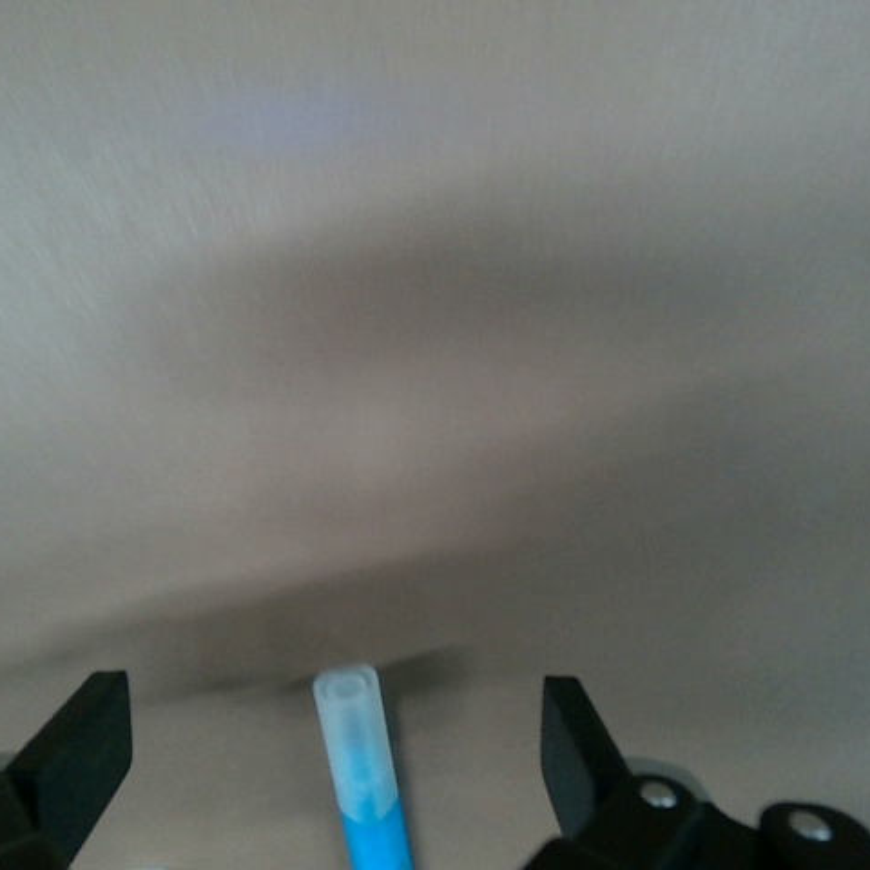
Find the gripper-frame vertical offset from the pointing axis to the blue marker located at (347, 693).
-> 0.3 centimetres down
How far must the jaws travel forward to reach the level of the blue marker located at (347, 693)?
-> 0.7 centimetres
